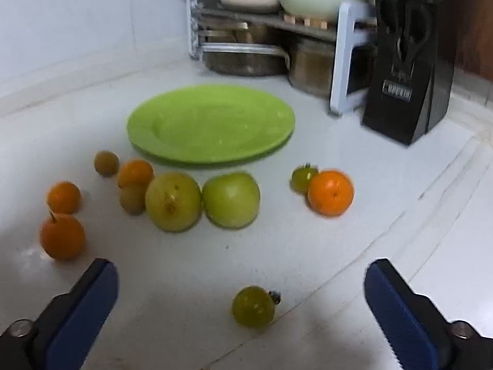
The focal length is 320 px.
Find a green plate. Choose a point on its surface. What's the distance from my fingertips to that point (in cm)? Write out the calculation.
Where the fingertips would meet: pixel (244, 254), depth ≈ 12.9 cm
Green plate: pixel (194, 125), depth ≈ 43.2 cm
Ahead = object depth − fingertip depth = 43.2 − 12.9 = 30.3 cm
Right of the fingertips ≈ -6.5 cm
Down from the fingertips ≈ -9.2 cm
Total distance = √(ahead² + right² + down²) = √(30.3² + (-6.5)² + (-9.2)²) = 32.3 cm
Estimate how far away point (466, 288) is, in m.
0.210
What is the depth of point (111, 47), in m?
0.602
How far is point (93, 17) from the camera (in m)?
0.545
